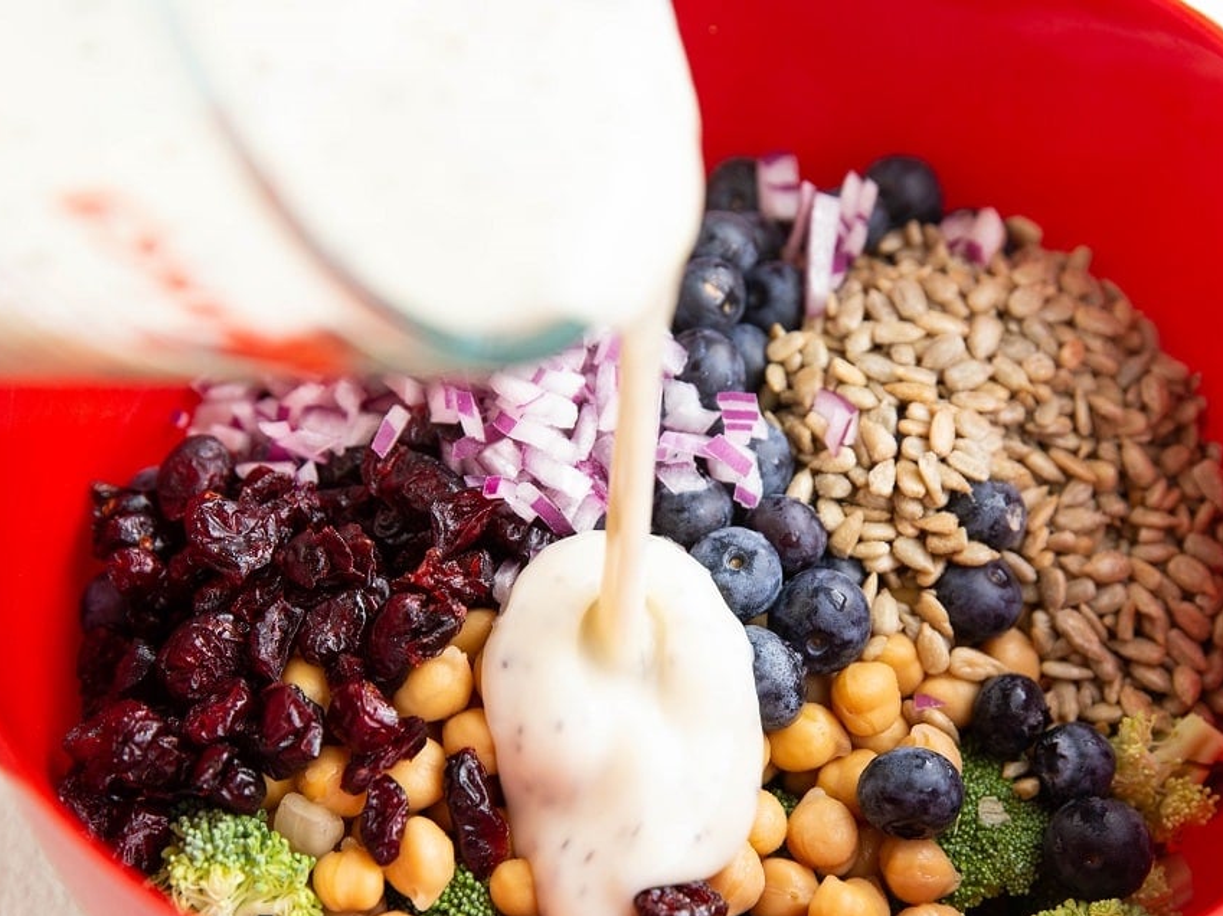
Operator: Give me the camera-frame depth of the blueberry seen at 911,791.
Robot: Approx. 12.9 inches.
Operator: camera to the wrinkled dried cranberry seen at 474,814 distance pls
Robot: Approx. 12.7 inches.
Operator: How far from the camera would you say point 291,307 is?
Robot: Approx. 10.1 inches.
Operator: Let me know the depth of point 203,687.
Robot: Approx. 12.8 inches.
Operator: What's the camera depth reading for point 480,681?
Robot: Approx. 13.3 inches.
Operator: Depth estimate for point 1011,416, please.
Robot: Approx. 14.6 inches.
